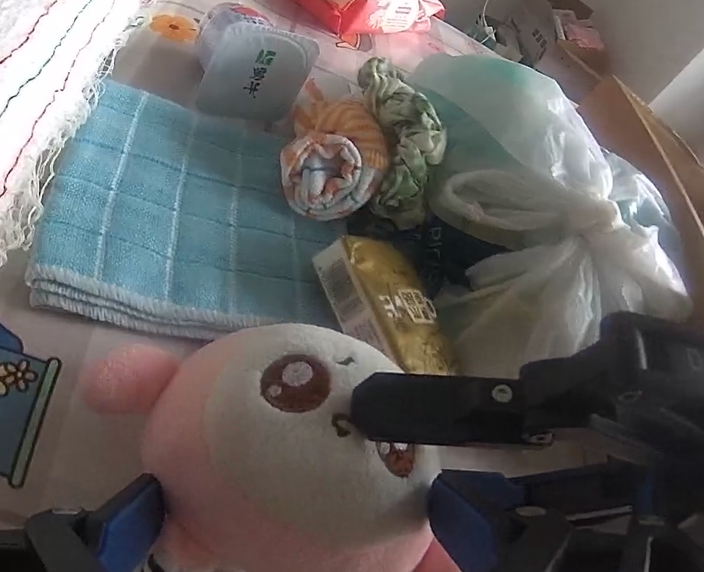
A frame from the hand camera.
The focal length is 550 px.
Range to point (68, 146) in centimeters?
22.6

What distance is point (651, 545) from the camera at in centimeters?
7.8

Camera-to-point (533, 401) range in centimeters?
13.7

